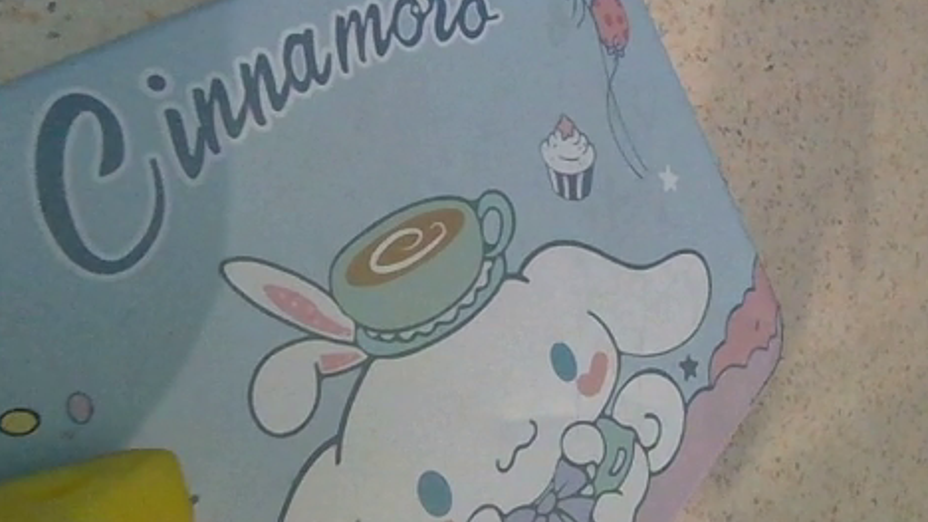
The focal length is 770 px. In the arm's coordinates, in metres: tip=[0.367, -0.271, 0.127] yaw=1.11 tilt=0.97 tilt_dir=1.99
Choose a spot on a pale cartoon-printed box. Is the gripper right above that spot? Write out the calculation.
Pale cartoon-printed box: pixel (318, 334)
Spot straight below the gripper: (397, 467)
Gap right in the image ≈ -0.015 m
Gap up in the image ≈ 0.021 m
Image right, in the arm's axes = (cos(yaw), sin(yaw)) = (cos(1.11), sin(1.11)) = (0.445, 0.896)
Image up, in the arm's axes = (-sin(yaw), cos(yaw)) = (-0.896, 0.445)
Move = gap right · image right + gap up · image up = -0.015 · (0.445, 0.896) + 0.021 · (-0.896, 0.445) = (-0.025, -0.004) m
Goal = tip + move = (0.367, -0.271) + (-0.025, -0.004) = (0.342, -0.275) m
Length of the move = √((-0.025)² + (-0.004)²) = 0.025 m
Lined up (within 0.02 m)? 0.025 ≥ 0.02, so no
